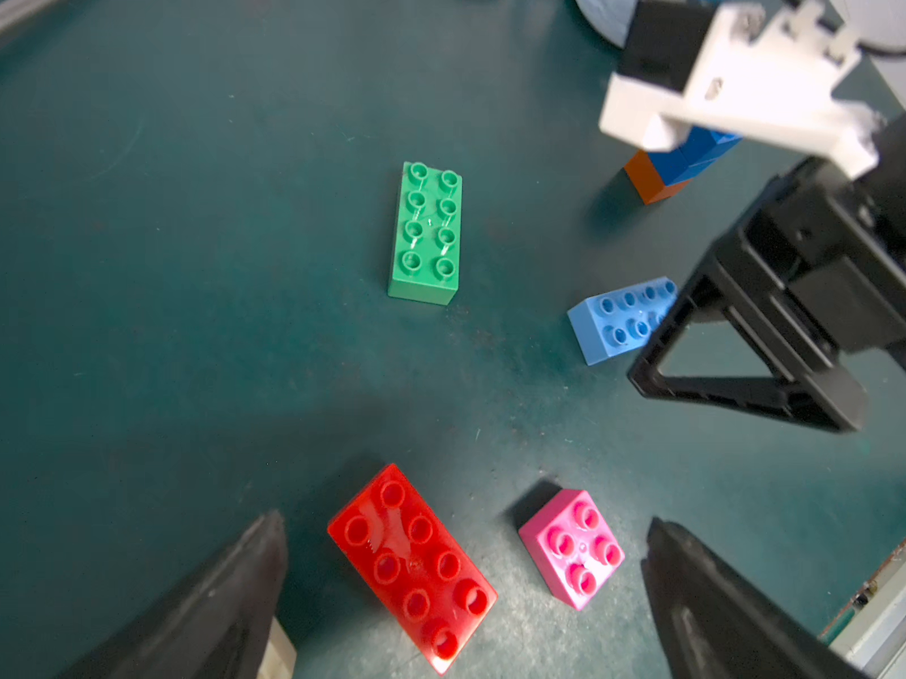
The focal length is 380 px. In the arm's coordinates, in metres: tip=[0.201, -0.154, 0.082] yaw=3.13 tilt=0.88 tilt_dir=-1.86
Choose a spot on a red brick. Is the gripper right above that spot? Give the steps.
Red brick: pixel (413, 564)
Where the gripper would land: (423, 526)
Error right in the picture ≈ -0.003 m
Error up in the picture ≈ -0.012 m
Picture right, in the arm's axes = (cos(yaw), sin(yaw)) = (cos(3.13), sin(3.13)) = (-1.000, 0.012)
Picture up, in the arm's axes = (-sin(yaw), cos(yaw)) = (-0.012, -1.000)
Move = error right × picture right + error up × picture up = -0.003 × (-1.000, 0.012) + (-0.012) × (-0.012, -1.000) = (0.003, 0.012) m
Goal = tip + move = (0.201, -0.154) + (0.003, 0.012) = (0.204, -0.142) m
Distance to move = √(0.003² + 0.012²) = 0.012 m
Lined up (within 0.02 m)? 0.012 < 0.02, so yes
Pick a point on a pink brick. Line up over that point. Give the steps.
Pink brick: pixel (572, 546)
Where the gripper would land: (423, 526)
Error right in the picture ≈ 0.061 m
Error up in the picture ≈ -0.009 m
Picture right, in the arm's axes = (cos(yaw), sin(yaw)) = (cos(3.13), sin(3.13)) = (-1.000, 0.012)
Picture up, in the arm's axes = (-sin(yaw), cos(yaw)) = (-0.012, -1.000)
Move = error right × picture right + error up × picture up = 0.061 × (-1.000, 0.012) + (-0.009) × (-0.012, -1.000) = (-0.061, 0.010) m
Goal = tip + move = (0.201, -0.154) + (-0.061, 0.010) = (0.140, -0.144) m
Distance to move = √((-0.061)² + 0.010²) = 0.062 m
Lined up before moving (within 0.02 m)? 0.062 ≥ 0.02, so no
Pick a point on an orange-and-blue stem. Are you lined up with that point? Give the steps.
Orange-and-blue stem: pixel (675, 164)
Where the gripper would land: (423, 526)
Error right in the picture ≈ 0.151 m
Error up in the picture ≈ 0.189 m
Picture right, in the arm's axes = (cos(yaw), sin(yaw)) = (cos(3.13), sin(3.13)) = (-1.000, 0.012)
Picture up, in the arm's axes = (-sin(yaw), cos(yaw)) = (-0.012, -1.000)
Move = error right × picture right + error up × picture up = 0.151 × (-1.000, 0.012) + 0.189 × (-0.012, -1.000) = (-0.153, -0.187) m
Goal = tip + move = (0.201, -0.154) + (-0.153, -0.187) = (0.048, -0.341) m
Distance to move = √((-0.153)² + (-0.187)²) = 0.242 m
Lined up (within 0.02 m)? 0.242 ≥ 0.02, so no
